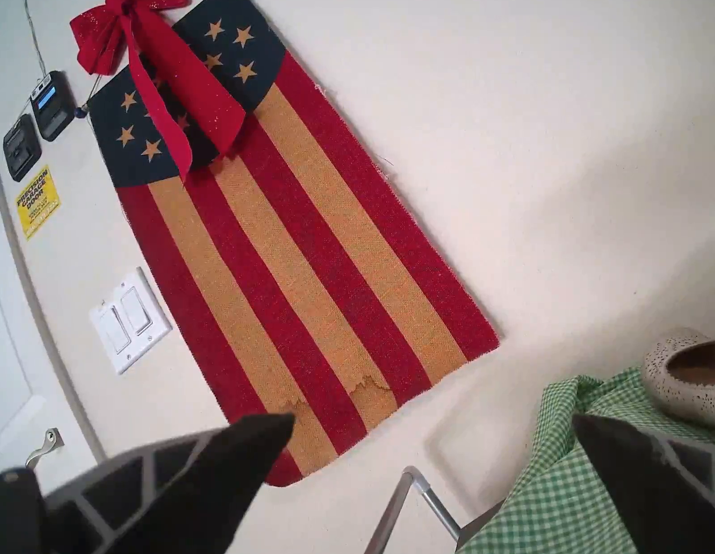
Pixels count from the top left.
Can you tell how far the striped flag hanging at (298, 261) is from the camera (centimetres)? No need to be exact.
Relative to the camera, the striped flag hanging at (298, 261) sits at a depth of 58 cm.
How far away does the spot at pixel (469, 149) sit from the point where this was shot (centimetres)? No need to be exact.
The spot at pixel (469, 149) appears at a camera distance of 54 cm.
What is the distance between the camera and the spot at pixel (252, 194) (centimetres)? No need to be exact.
The camera sees the spot at pixel (252, 194) at a depth of 61 cm.
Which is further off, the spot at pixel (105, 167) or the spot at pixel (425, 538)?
From the camera's viewpoint, the farther of the spot at pixel (105, 167) and the spot at pixel (425, 538) is the spot at pixel (105, 167).
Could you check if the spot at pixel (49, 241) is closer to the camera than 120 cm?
yes
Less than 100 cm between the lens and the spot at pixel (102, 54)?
yes
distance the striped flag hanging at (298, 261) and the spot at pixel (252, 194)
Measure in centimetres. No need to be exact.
Straight-line distance, the striped flag hanging at (298, 261) to the spot at pixel (252, 194): 12 cm.
